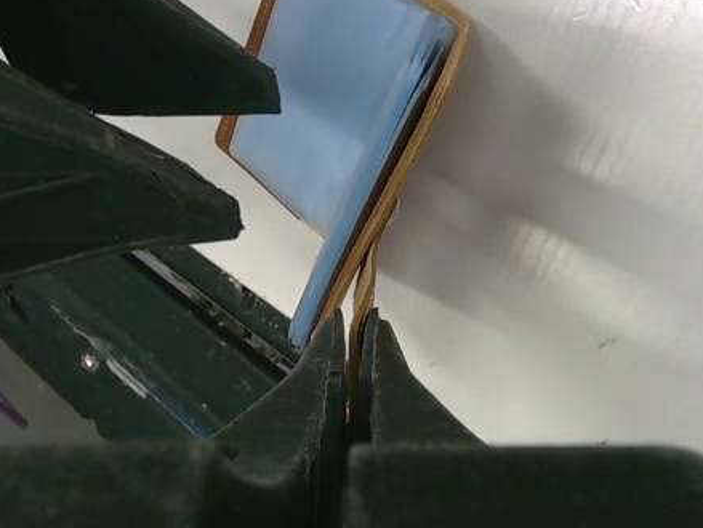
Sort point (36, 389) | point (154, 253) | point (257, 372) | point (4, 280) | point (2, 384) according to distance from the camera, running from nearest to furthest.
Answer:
1. point (4, 280)
2. point (257, 372)
3. point (154, 253)
4. point (36, 389)
5. point (2, 384)

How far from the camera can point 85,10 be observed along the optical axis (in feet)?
0.559

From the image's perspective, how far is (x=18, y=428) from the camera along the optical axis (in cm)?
46.1

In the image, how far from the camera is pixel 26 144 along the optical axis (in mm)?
134

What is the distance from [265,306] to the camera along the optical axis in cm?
30.2

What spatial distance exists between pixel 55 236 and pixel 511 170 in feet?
0.449

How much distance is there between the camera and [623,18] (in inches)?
6.89

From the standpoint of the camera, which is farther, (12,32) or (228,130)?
(228,130)

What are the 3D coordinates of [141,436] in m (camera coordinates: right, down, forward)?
(-0.121, 0.099, 0.371)

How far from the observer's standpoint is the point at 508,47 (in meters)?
0.196

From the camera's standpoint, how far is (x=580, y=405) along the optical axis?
0.210 metres

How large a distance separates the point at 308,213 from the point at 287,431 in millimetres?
169

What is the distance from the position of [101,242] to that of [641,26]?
6.23 inches

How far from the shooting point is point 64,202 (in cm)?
15.0

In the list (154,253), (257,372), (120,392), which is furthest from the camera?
(120,392)

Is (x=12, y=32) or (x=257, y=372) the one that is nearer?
(x=12, y=32)

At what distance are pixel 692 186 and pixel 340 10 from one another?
13.0cm

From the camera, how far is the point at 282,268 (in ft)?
0.905

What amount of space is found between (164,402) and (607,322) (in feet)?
0.809

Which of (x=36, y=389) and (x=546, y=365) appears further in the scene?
(x=36, y=389)

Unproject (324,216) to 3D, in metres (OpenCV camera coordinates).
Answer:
(-0.010, -0.018, 0.242)

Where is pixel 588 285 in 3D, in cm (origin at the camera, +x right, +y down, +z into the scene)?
(7.7, 0.7, 19.9)

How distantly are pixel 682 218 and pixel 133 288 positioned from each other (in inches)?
10.81
